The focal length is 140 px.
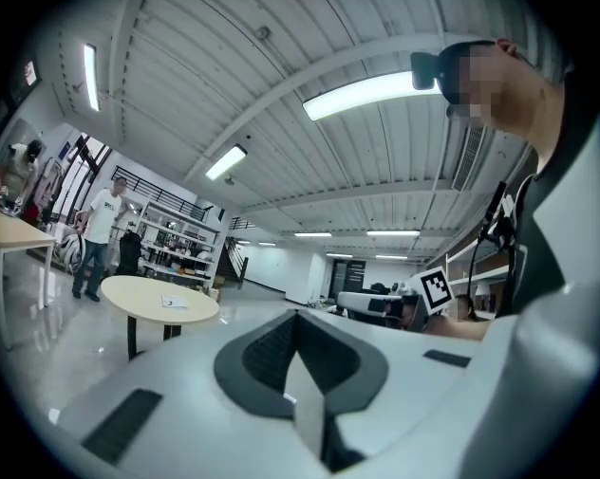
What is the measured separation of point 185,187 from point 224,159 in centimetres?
224.5

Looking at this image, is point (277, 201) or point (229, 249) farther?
point (229, 249)

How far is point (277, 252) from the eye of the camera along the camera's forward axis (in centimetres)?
597.5

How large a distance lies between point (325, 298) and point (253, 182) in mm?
5300

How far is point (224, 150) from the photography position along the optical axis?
2.009 meters

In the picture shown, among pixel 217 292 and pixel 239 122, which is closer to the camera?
pixel 239 122

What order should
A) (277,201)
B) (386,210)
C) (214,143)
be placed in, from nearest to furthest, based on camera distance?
(214,143)
(386,210)
(277,201)

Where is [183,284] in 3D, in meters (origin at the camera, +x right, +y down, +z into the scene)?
(-2.815, 1.082, 2.823)

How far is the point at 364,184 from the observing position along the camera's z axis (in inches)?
88.44

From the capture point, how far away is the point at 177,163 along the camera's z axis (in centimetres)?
241.2

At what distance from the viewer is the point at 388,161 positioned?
5.453 ft

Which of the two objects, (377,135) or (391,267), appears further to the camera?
(391,267)

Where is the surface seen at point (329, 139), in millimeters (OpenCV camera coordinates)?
(377, -1258, 1573)

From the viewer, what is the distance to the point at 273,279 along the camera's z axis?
5.822 meters

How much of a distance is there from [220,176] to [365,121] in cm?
293.1

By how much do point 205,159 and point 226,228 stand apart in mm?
2149

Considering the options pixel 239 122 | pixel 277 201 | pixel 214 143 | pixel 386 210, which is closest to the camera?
pixel 239 122

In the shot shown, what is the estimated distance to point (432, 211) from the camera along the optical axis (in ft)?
7.638

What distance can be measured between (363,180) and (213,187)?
3.549 m

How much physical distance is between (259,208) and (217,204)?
1.269 metres

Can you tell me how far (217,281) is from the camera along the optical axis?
3837 mm

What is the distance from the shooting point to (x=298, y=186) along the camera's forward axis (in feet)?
8.947

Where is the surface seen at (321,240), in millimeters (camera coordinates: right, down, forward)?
(835, 37, 5551)
